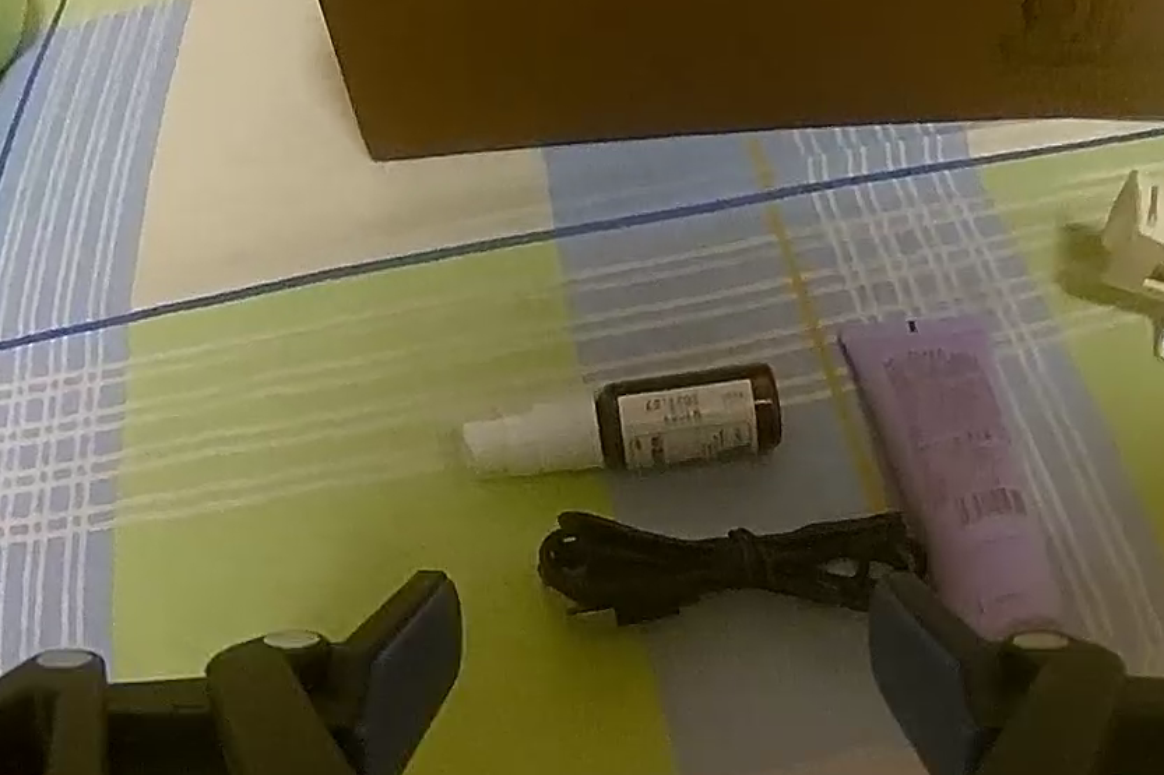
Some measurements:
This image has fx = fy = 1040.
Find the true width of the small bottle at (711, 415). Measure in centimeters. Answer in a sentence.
For the small bottle at (711, 415), the width is 2.3 centimeters.
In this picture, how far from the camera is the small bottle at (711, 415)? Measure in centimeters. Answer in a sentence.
The small bottle at (711, 415) is at a depth of 27.1 centimeters.
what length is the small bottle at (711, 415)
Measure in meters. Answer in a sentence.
In real life, the small bottle at (711, 415) is about 0.085 meters long.
